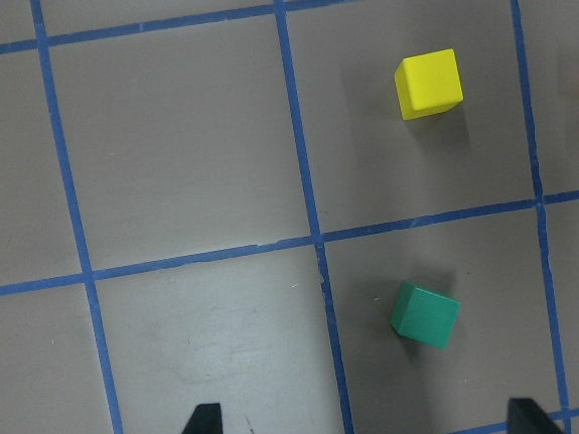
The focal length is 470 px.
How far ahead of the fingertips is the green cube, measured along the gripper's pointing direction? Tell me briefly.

The green cube is 0.283 m ahead.

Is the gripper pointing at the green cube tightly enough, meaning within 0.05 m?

Nope.

